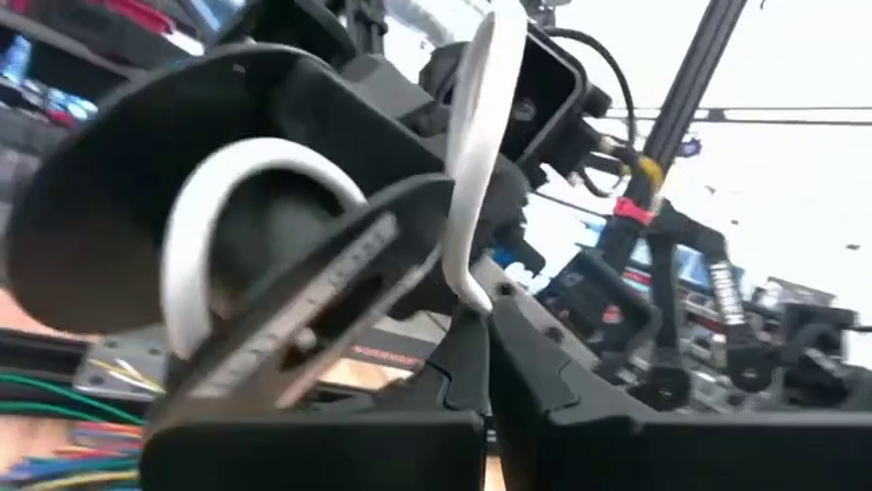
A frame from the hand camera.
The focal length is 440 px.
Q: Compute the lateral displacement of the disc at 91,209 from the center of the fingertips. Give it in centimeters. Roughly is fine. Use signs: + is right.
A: -7
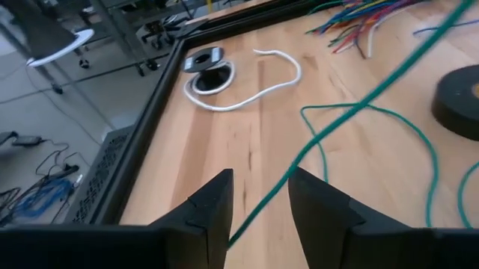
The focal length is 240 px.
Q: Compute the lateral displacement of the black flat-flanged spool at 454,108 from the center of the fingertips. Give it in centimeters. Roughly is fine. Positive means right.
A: +15
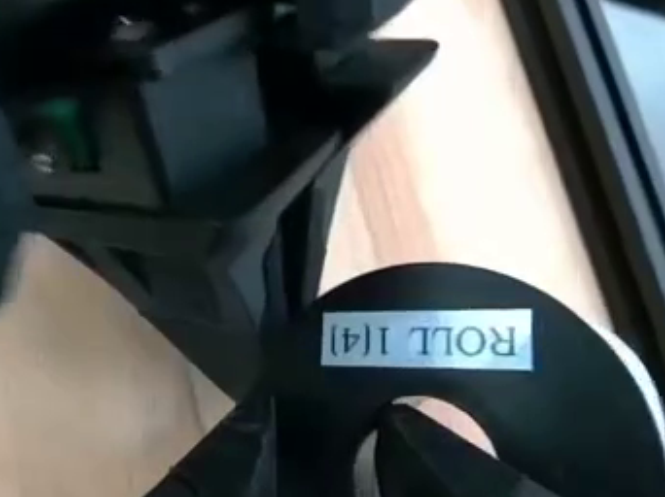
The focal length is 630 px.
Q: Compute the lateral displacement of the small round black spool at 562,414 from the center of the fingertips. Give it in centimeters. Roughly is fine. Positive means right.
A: +3
